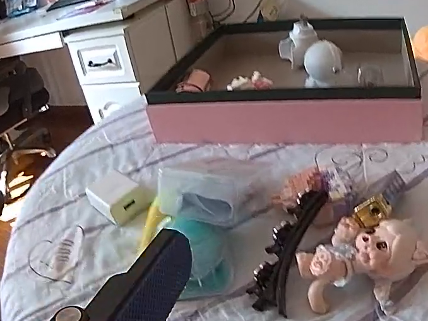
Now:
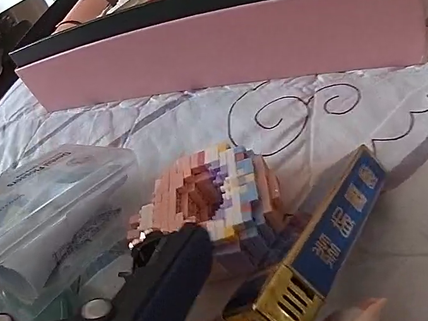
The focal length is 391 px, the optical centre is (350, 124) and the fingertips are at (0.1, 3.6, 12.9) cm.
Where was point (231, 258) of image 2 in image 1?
[339, 207]
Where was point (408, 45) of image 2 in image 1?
[412, 132]
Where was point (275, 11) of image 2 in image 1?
[341, 107]
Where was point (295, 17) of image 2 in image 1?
[353, 111]
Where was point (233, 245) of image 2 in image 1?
[342, 201]
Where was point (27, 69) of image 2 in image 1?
[157, 108]
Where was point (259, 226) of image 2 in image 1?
[352, 195]
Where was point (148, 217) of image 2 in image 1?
[289, 192]
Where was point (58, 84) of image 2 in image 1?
[177, 125]
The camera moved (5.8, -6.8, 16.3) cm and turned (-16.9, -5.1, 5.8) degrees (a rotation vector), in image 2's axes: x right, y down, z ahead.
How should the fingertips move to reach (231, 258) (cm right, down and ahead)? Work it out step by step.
In image 1: (339, 207)
Lens distortion: significant, but it mostly cancels in the depth
With the camera's turn undone = (339, 207) rotated by (16.9, 5.1, -5.8) degrees = (376, 89)
Disparity in y = 89 - 258 = -169 px
Pixels from centre = 89 - 124 = -35 px
Depth = (focal length * move down - pixels from centre * move ahead) / disparity = (391 * (-6.8) - (-35) * 16.3) / (-169) = (-2658.8 - (-570.5)) / (-169) = -2088.3 / (-169) = 12.4 cm
Right of the camera ≈ -4.1 cm
Down from the camera ≈ 4.6 cm
Offset = (right, down, depth) - fingertips = (-4.1, 4.6, 12.4) - (0.1, 3.6, 12.9) = (-4.2, 1.0, -0.5) cm
Would closing now pinch that exact spot? maybe
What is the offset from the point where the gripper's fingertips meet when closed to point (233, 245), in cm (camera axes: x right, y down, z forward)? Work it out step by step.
In image 1: (342, 201)
Lens distortion: significant, but it mostly cancels in the depth
With the camera's turn undone = (342, 201) rotated by (16.9, 5.1, -5.8) degrees = (379, 83)
Disparity in y = 83 - 245 = -162 px
Pixels from centre = 83 - 124 = -41 px
Depth = (focal length * move down - pixels from centre * move ahead) / disparity = (391 * (-6.8) - (-41) * 16.3) / (-162) = (-2658.8 - (-668.3)) / (-162) = -1990.5 / (-162) = 12.3 cm
Right of the camera ≈ -3.9 cm
Down from the camera ≈ 4.1 cm
Offset = (right, down, depth) - fingertips = (-3.9, 4.1, 12.3) - (0.1, 3.6, 12.9) = (-4.0, 0.5, -0.6) cm
Would closing now pinch that exact spot? maybe
